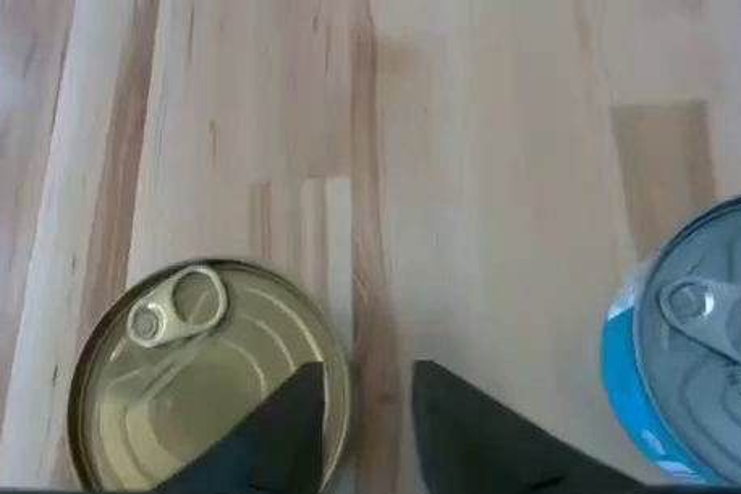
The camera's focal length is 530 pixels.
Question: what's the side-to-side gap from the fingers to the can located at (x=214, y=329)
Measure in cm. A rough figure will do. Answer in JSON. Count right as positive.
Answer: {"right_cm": -5}

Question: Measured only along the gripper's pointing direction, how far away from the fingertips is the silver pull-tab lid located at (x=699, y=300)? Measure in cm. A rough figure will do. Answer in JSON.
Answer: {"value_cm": 3}

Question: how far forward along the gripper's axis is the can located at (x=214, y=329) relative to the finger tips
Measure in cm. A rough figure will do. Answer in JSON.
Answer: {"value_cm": 8}

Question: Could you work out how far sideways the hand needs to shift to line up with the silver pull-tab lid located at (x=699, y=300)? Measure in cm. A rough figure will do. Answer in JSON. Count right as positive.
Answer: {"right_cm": 9}

